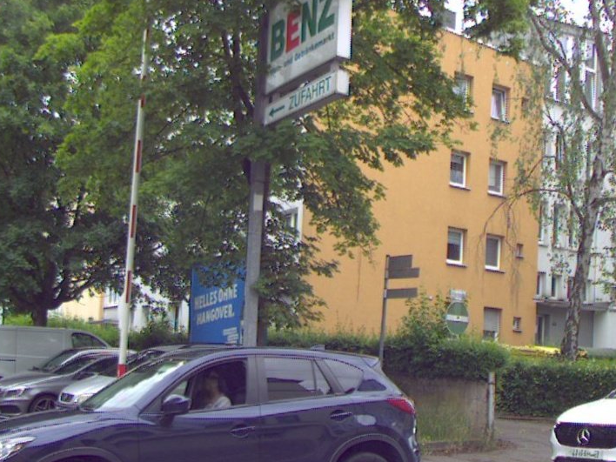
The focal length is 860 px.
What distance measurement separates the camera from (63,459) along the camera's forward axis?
6.44 metres

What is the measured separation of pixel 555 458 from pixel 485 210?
73.9 ft

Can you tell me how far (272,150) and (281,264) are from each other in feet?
6.29

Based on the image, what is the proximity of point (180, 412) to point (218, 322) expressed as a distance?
42.8 ft

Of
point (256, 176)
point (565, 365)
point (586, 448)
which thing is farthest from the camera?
point (565, 365)

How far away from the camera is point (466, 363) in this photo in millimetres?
14551

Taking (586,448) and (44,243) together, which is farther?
(44,243)

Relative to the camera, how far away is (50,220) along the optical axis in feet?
67.1

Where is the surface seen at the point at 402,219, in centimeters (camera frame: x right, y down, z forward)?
(329, -34, 3044)

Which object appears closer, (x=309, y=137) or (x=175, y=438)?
(x=175, y=438)

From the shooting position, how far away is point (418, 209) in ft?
102

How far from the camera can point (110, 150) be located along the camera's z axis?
571 inches

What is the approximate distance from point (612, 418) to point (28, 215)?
14.2 metres

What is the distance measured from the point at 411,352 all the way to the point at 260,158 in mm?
5004

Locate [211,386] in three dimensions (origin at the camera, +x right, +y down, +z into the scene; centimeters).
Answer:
(-88, 136, 769)

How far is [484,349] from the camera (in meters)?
14.4

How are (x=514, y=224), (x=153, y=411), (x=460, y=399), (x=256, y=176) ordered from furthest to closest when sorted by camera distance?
(x=514, y=224)
(x=460, y=399)
(x=256, y=176)
(x=153, y=411)

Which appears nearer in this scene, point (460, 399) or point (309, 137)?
point (309, 137)

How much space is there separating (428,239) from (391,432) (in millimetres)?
23501

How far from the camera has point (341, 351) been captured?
17715mm

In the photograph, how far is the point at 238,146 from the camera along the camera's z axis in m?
12.5

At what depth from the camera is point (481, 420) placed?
556 inches

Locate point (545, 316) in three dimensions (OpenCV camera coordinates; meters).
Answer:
(9.51, 3.32, 34.47)
